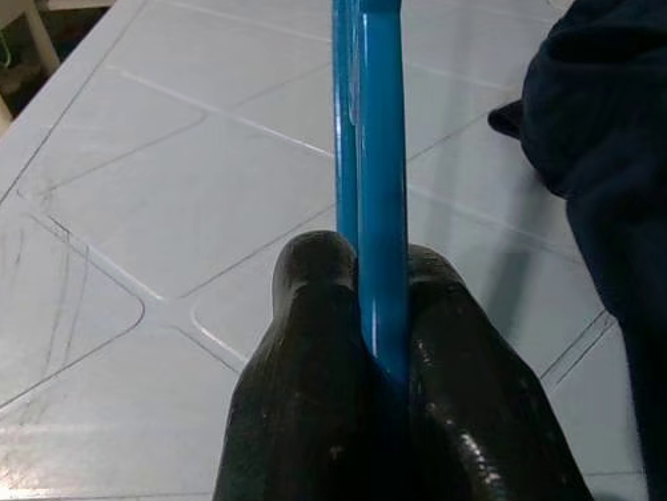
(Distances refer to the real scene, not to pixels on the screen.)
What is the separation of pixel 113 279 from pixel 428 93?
187 millimetres

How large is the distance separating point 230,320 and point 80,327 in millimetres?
51

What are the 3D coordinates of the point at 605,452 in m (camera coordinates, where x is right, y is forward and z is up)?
(0.071, 0.144, -0.053)

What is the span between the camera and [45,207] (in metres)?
0.237

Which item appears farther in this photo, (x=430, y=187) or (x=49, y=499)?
(x=430, y=187)

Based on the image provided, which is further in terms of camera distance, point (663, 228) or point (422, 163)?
point (422, 163)

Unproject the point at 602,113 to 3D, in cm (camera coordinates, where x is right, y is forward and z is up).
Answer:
(10.2, 20.5, 5.2)

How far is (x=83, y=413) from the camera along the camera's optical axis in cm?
16.0

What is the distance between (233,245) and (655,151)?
154 millimetres

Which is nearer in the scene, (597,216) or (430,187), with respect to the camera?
(597,216)

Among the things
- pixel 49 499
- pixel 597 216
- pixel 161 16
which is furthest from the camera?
pixel 161 16

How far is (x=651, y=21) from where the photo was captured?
225mm

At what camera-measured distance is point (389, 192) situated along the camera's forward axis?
0.070m

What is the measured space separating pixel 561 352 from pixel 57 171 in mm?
231

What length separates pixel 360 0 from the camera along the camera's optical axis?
0.245ft

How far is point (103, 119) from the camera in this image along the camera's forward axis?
295mm

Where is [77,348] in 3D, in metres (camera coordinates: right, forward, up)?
(-0.083, 0.178, -0.032)

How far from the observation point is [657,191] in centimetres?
16.6

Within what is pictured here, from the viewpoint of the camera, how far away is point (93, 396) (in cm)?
16.4

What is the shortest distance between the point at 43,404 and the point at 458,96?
237mm

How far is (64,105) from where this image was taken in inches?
12.25

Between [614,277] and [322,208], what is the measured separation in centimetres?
11.0

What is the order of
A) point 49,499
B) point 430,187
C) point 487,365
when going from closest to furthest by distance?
point 487,365, point 49,499, point 430,187
